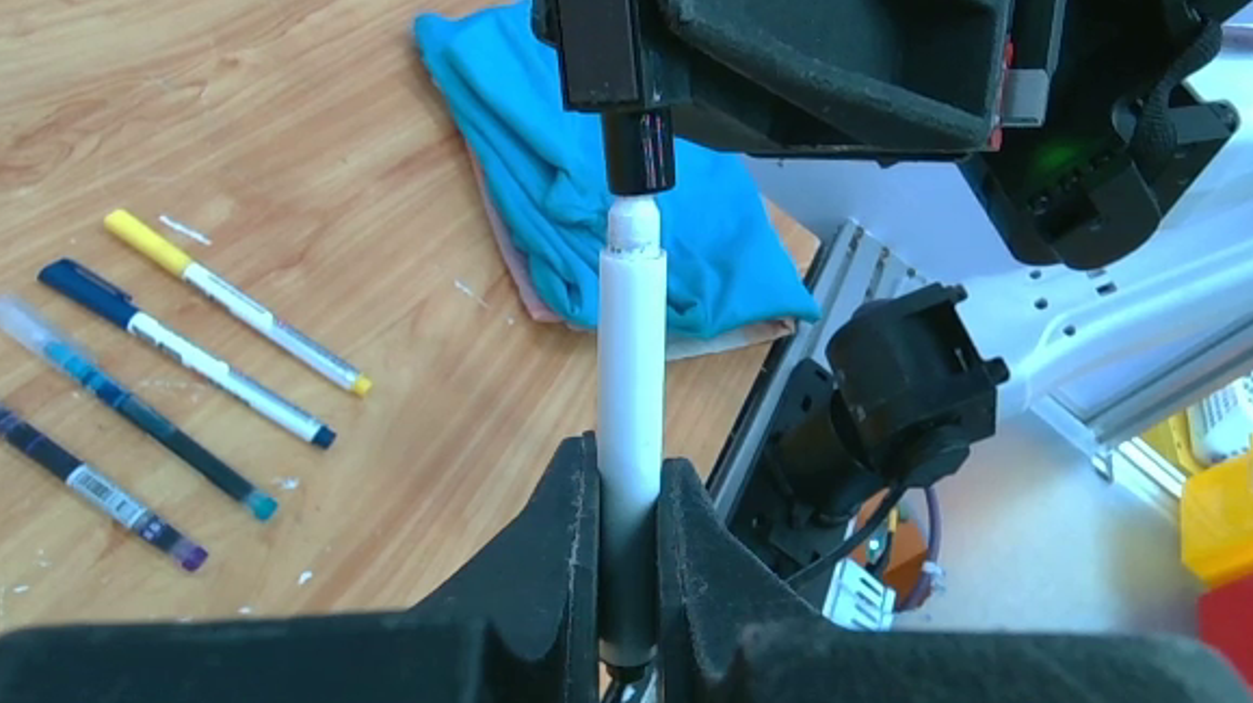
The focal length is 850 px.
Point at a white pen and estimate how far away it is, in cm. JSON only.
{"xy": [68, 277], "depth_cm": 35.8}
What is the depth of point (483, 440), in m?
0.430
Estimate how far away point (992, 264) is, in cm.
73.1
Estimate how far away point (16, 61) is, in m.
0.417
